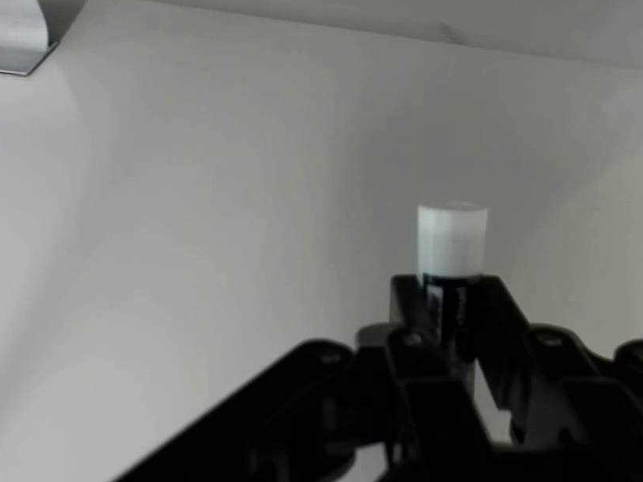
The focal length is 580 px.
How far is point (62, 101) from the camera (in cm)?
34.5
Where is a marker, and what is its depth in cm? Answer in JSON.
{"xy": [452, 224], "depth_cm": 15.4}
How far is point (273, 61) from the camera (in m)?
0.38
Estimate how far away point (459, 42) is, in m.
0.44
